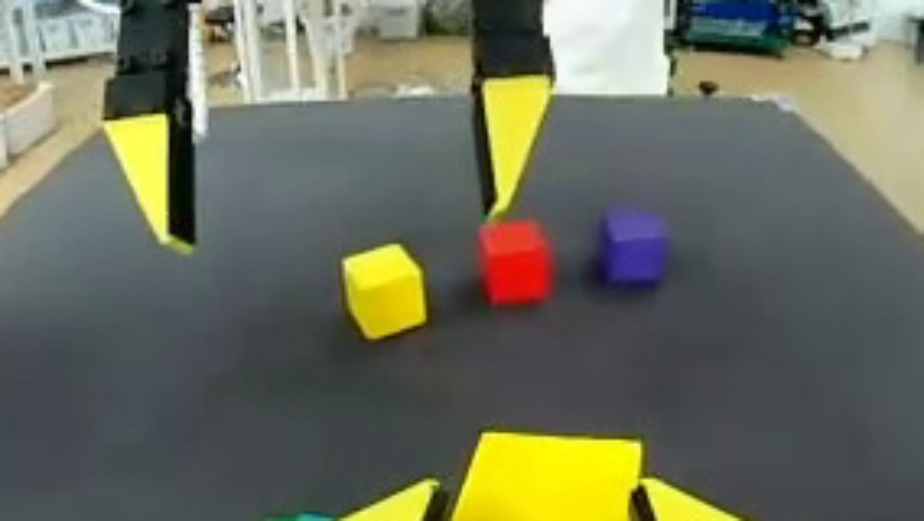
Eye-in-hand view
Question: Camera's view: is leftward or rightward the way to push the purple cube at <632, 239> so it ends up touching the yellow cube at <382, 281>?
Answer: leftward

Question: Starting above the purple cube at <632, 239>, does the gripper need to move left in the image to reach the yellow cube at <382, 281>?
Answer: yes

